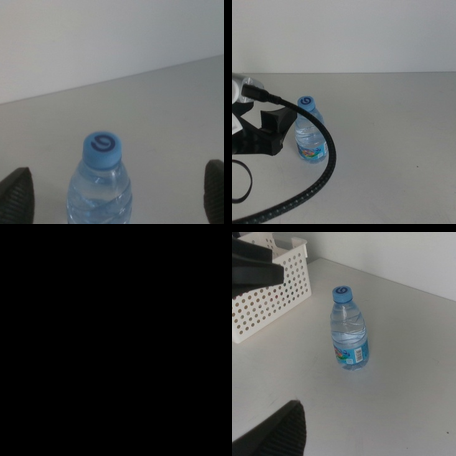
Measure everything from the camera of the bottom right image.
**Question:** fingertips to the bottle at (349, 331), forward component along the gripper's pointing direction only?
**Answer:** 35.3 centimeters

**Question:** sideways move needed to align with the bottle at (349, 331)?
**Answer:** Left: 5.1 centimeters

